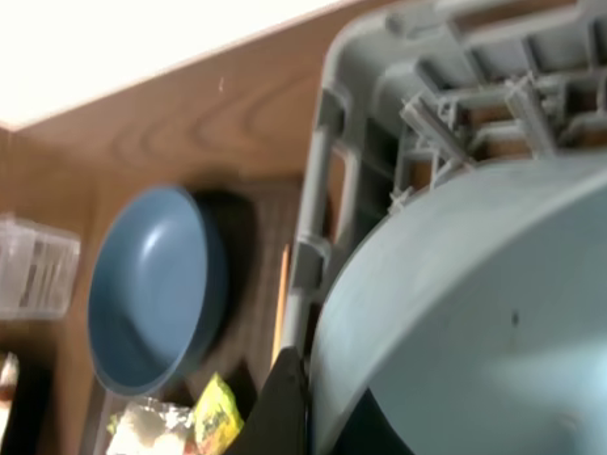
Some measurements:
The surface at (x=144, y=36) sits deeper in the scene than the surface at (x=298, y=289), by 0.273 m.
Weighing the surface at (x=142, y=122) against the surface at (x=205, y=316) for camera distance, the nearer is the surface at (x=205, y=316).
Measured in 3D, the distance from the surface at (x=277, y=307) to the surface at (x=298, y=289) is 0.132 m.
The distance separating the surface at (x=142, y=122) and the surface at (x=29, y=399) is roughly 0.399 m.
The surface at (x=29, y=399) appears at a camera distance of 0.572 m.
